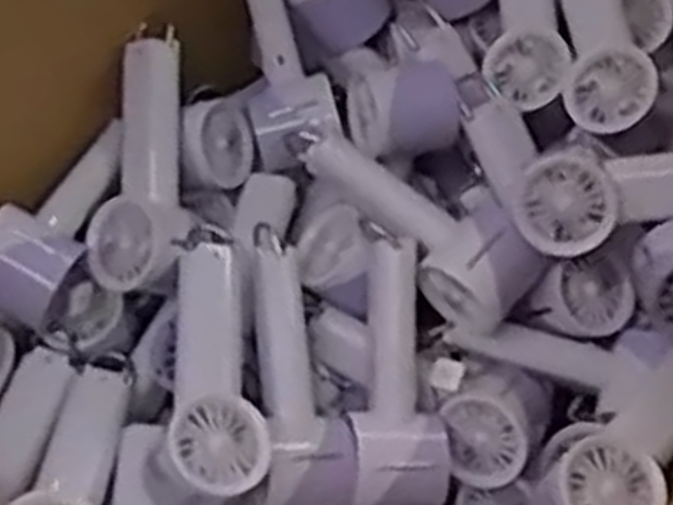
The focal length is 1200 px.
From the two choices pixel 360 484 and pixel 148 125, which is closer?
pixel 360 484

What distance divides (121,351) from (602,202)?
338 millimetres

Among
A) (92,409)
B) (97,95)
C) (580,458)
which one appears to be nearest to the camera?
(580,458)

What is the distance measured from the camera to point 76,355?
813mm

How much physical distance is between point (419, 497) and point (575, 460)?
0.371 feet

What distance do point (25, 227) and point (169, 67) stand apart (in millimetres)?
153

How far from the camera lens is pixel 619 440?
0.709 meters

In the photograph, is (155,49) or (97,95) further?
(97,95)

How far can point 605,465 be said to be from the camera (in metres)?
0.703

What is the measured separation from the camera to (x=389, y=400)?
2.544 feet

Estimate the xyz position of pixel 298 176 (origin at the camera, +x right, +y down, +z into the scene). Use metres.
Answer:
(-0.027, -0.055, 0.870)

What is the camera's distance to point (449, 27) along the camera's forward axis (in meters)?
0.878

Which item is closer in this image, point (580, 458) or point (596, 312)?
point (580, 458)

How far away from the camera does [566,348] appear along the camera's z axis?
0.801 meters

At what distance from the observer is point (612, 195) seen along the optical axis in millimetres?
743

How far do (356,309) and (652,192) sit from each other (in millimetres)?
213

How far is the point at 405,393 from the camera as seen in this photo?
776 mm

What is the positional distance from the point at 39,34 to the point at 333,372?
1.008 feet

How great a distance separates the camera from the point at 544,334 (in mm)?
800

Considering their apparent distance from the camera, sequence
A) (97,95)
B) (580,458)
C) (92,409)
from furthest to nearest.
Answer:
(97,95)
(92,409)
(580,458)

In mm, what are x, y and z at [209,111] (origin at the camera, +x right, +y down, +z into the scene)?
(-89, -99, 845)

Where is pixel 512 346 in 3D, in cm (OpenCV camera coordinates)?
(11.7, 6.2, 79.8)

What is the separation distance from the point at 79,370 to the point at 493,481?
283 millimetres
